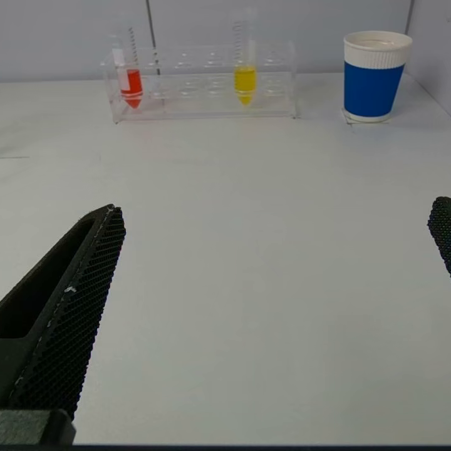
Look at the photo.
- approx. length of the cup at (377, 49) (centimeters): 10.9
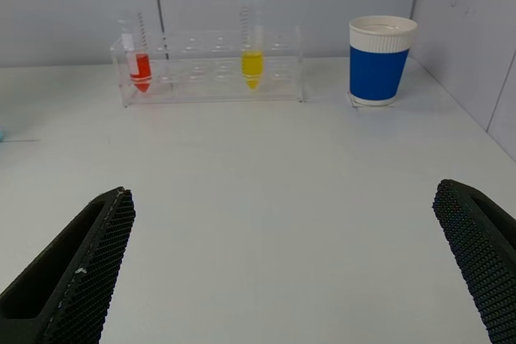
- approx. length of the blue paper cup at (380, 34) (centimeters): 10.8
